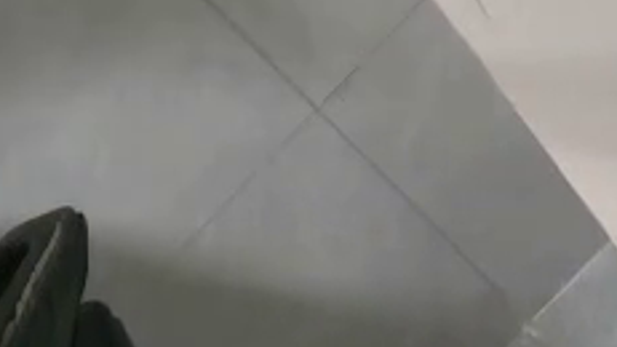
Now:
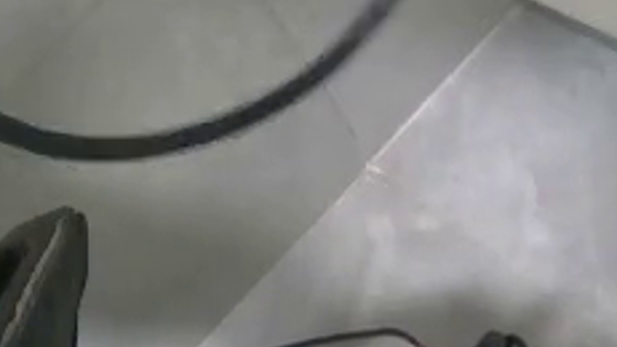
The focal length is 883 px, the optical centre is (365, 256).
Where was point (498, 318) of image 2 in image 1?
out of view
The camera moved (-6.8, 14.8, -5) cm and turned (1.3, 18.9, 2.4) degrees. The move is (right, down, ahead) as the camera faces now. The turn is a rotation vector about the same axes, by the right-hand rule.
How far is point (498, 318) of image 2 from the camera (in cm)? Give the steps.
Match in image 1: out of view, so can't triangulate
Depth ≈ 87.5 cm
